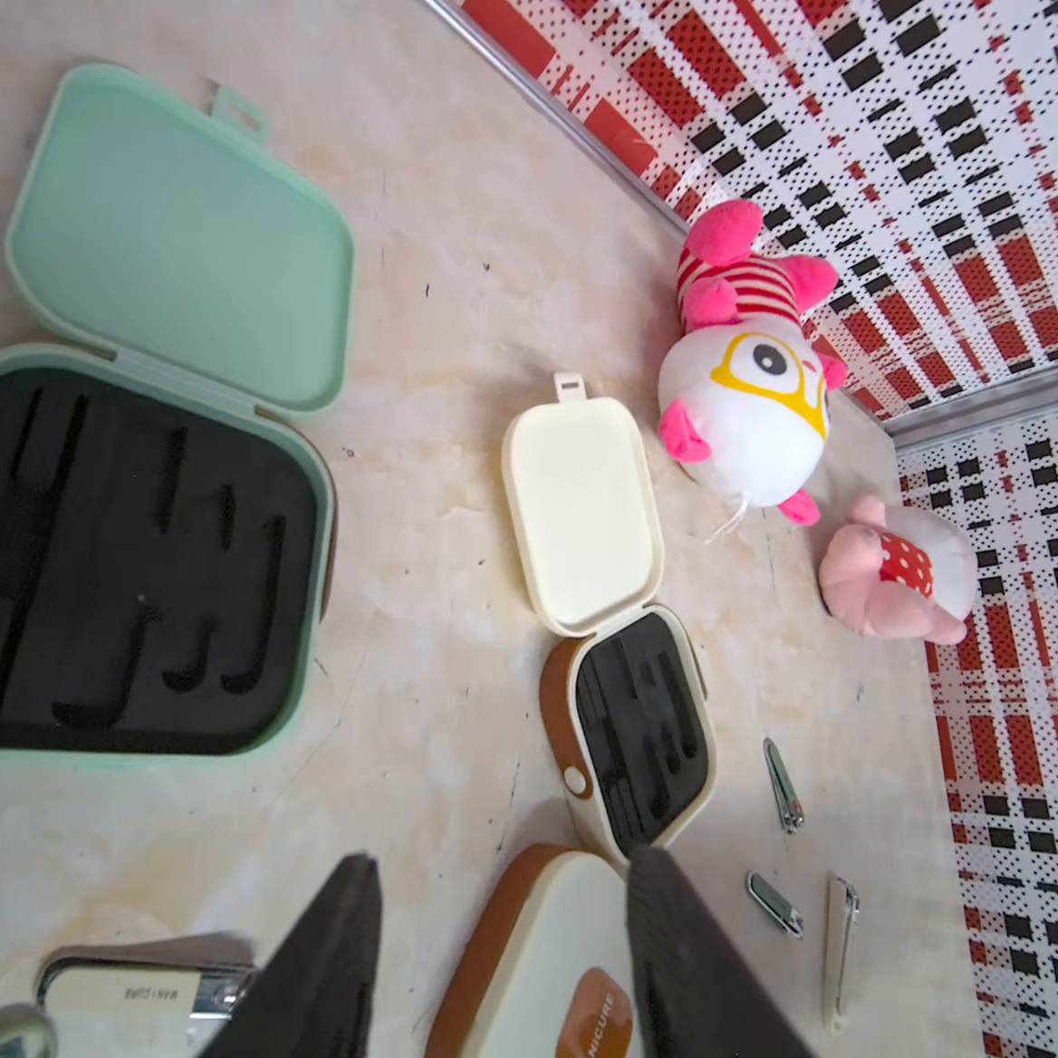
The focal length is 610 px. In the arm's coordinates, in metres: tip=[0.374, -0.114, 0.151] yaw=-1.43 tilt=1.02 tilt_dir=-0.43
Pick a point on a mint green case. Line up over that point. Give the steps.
Mint green case: pixel (104, 566)
Spot straight below the gripper: (219, 822)
Offset right in the picture ≈ -0.045 m
Offset up in the picture ≈ 0.066 m
Picture right, in the arm's axes = (cos(yaw), sin(yaw)) = (cos(-1.43), sin(-1.43)) = (0.140, -0.990)
Picture up, in the arm's axes = (-sin(yaw), cos(yaw)) = (0.990, 0.140)
Move = offset right × picture right + offset up × picture up = -0.045 × (0.140, -0.990) + 0.066 × (0.990, 0.140) = (0.059, 0.054) m
Goal = tip + move = (0.374, -0.114) + (0.059, 0.054) = (0.433, -0.060) m
Distance to move = √(0.059² + 0.054²) = 0.080 m
Lined up before the move (within 0.02 m)? 0.080 ≥ 0.02, so no
